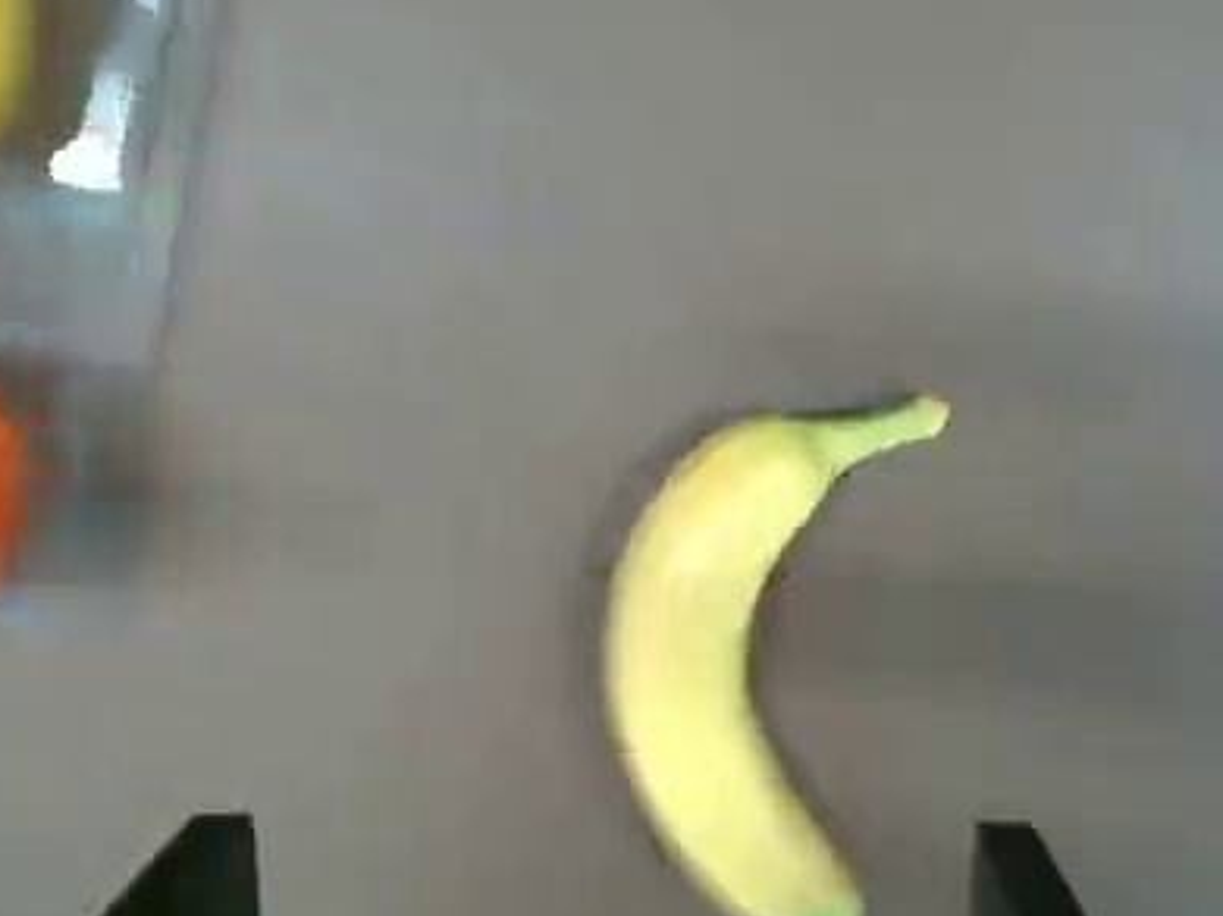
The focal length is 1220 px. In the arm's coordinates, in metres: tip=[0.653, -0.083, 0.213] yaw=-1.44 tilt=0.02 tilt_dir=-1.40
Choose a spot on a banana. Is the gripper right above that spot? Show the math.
Banana: pixel (738, 497)
Where the gripper would land: (652, 536)
Error right in the image ≈ 0.024 m
Error up in the image ≈ 0.012 m
Image right, in the arm's axes = (cos(yaw), sin(yaw)) = (cos(-1.44), sin(-1.44)) = (0.130, -0.991)
Image up, in the arm's axes = (-sin(yaw), cos(yaw)) = (0.991, 0.130)
Move = error right × image right + error up × image up = 0.024 × (0.130, -0.991) + 0.012 × (0.991, 0.130) = (0.015, -0.022) m
Goal = tip + move = (0.653, -0.083) + (0.015, -0.022) = (0.668, -0.105) m
Distance to move = √(0.015² + (-0.022)²) = 0.027 m
Lined up (within 0.02 m)? 0.027 ≥ 0.02, so no
